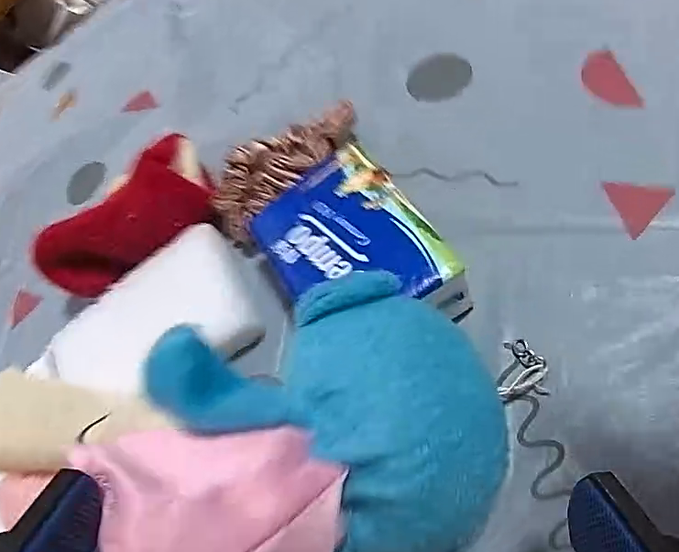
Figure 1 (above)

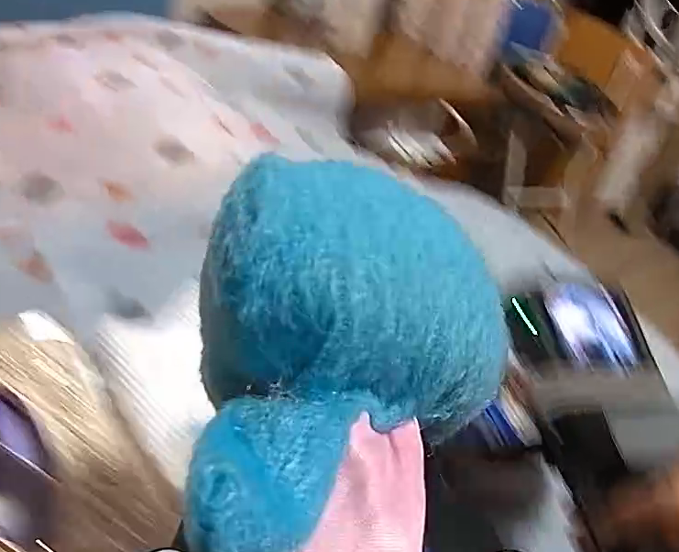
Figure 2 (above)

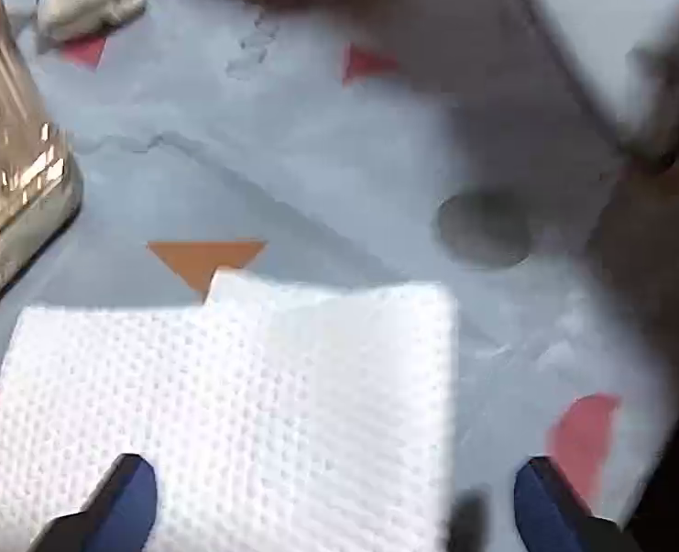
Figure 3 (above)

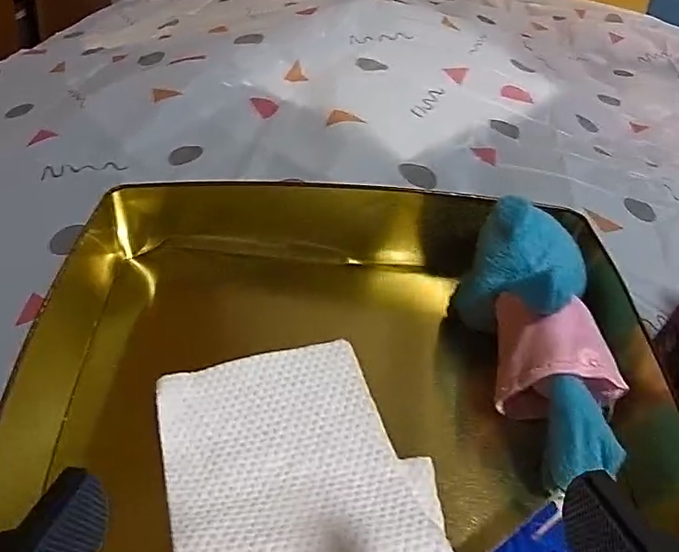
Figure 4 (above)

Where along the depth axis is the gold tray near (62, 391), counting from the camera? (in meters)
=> roughly 0.239 metres
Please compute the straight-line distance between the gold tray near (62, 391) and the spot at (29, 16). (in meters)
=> roughly 1.194 metres
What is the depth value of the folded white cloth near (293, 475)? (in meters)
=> roughly 0.220 metres
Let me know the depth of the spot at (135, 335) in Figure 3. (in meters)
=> roughly 0.147 metres
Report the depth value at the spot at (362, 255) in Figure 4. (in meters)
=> roughly 0.334 metres
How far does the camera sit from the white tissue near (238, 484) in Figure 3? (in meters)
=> roughly 0.125 metres
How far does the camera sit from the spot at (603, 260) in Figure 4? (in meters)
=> roughly 0.282 metres
